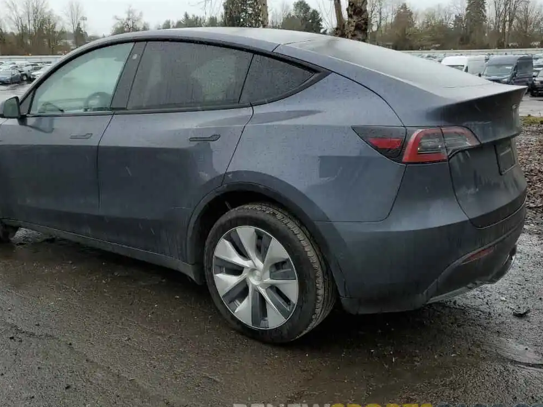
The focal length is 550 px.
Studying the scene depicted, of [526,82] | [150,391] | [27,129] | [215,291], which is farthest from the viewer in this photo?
[526,82]

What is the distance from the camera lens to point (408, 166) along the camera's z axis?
251 centimetres

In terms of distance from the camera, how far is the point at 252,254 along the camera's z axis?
289 cm

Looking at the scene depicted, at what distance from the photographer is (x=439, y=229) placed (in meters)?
2.55

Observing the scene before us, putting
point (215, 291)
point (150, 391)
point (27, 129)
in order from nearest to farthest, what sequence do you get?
point (150, 391) → point (215, 291) → point (27, 129)

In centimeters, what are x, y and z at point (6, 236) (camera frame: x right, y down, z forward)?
(-222, 28, 451)

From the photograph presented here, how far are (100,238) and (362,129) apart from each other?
2012 mm

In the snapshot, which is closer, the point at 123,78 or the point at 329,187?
the point at 329,187

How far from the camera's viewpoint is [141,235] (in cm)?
342

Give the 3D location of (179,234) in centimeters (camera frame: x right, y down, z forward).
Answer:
(-54, 18, 321)

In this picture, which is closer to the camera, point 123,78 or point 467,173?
point 467,173

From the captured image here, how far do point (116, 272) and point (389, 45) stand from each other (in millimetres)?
78798

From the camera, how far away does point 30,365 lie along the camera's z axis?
277 centimetres

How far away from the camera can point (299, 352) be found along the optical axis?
2931mm

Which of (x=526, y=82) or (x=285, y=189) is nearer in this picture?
(x=285, y=189)

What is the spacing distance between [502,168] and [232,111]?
1.45 meters

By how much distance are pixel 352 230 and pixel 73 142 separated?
2.09 metres

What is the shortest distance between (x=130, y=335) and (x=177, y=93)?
1.44m

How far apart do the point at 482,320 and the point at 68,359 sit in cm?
233

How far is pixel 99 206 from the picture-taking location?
11.8 ft

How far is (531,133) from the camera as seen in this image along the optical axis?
11.1m

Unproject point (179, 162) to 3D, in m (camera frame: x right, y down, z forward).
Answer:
(-0.52, -0.24, 3.11)
